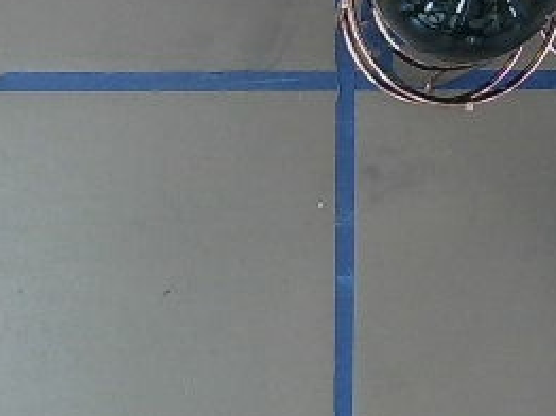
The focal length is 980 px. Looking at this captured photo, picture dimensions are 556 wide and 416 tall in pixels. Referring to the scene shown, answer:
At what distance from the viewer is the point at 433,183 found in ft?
1.66

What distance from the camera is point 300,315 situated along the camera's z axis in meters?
0.52

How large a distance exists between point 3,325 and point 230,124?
6.24 inches

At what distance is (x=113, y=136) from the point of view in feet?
1.67

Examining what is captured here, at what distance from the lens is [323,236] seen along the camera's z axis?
0.51 meters

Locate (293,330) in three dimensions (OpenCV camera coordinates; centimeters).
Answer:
(0.9, 6.4, 51.9)

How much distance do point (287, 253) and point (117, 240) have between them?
0.289 ft

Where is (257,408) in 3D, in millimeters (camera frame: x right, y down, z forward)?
(-10, 106, 525)

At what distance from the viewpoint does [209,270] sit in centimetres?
51.6

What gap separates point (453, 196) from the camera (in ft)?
1.66

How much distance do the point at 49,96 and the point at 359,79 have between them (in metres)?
0.16

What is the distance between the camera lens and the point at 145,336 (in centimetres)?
52.2

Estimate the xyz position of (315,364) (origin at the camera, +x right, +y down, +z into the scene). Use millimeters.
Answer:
(20, 82, 520)

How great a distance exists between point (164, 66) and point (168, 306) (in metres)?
0.12

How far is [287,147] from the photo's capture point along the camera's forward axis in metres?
0.51

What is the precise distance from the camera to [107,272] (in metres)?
0.52

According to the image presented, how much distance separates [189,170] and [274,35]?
8.2 centimetres

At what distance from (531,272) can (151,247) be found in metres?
0.20
